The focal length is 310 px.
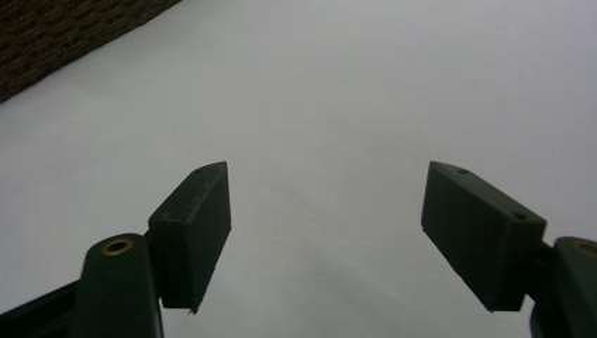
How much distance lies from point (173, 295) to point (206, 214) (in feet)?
0.066

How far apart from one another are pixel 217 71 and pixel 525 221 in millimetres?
263

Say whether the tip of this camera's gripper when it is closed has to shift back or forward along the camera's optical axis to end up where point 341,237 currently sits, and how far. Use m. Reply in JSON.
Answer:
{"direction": "forward", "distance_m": 0.062}

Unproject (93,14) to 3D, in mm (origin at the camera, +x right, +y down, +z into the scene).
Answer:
(-209, -157, 310)

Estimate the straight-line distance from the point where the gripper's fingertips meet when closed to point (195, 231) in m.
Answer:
0.053

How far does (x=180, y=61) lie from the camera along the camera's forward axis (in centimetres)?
29.3

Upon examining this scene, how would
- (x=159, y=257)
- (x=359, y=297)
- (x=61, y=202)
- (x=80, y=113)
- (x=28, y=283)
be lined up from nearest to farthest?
(x=159, y=257) < (x=359, y=297) < (x=28, y=283) < (x=61, y=202) < (x=80, y=113)

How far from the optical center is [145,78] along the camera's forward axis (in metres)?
0.285

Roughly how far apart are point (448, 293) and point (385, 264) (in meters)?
0.033

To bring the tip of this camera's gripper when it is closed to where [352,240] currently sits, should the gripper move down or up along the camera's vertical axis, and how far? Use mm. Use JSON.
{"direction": "down", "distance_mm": 34}

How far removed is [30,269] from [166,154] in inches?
4.26

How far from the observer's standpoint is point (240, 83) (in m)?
0.263

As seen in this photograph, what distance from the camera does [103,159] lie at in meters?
0.234

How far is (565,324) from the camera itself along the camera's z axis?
60 millimetres

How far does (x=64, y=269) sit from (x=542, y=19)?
408 millimetres

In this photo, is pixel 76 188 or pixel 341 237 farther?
pixel 76 188

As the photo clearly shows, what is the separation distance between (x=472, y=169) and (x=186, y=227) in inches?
7.07

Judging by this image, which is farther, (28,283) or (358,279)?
(28,283)

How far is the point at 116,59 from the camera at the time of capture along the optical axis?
31.1 centimetres

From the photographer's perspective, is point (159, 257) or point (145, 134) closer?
point (159, 257)

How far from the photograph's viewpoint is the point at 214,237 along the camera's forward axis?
86mm

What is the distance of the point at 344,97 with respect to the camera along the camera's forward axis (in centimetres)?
23.6

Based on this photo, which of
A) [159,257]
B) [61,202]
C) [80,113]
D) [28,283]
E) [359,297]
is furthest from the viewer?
[80,113]

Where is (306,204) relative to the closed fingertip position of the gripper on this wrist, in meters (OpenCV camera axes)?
(-0.004, 0.016, 0.077)

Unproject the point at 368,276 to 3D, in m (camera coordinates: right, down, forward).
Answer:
(0.037, 0.057, 0.161)

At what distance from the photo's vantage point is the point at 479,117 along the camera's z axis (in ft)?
0.689

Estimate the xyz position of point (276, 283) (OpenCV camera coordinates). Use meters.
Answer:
(-0.011, 0.062, 0.165)
